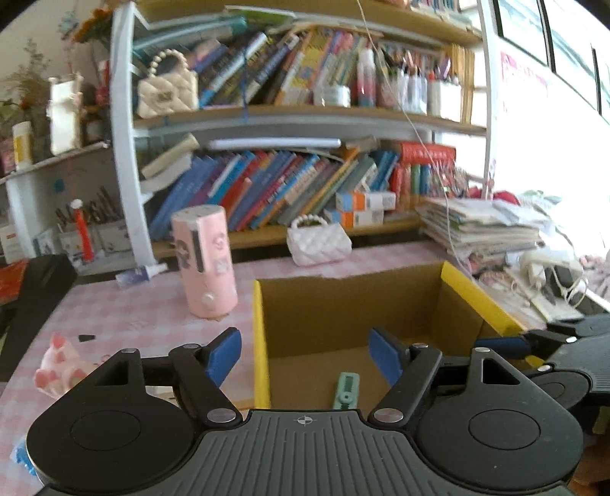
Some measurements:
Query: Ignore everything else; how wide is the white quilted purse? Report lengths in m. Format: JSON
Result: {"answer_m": 0.126}
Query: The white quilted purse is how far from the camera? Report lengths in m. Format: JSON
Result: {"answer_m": 0.573}
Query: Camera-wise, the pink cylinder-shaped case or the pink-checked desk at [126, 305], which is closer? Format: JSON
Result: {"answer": "pink cylinder-shaped case"}
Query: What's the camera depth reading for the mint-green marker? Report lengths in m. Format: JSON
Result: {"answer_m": 0.280}
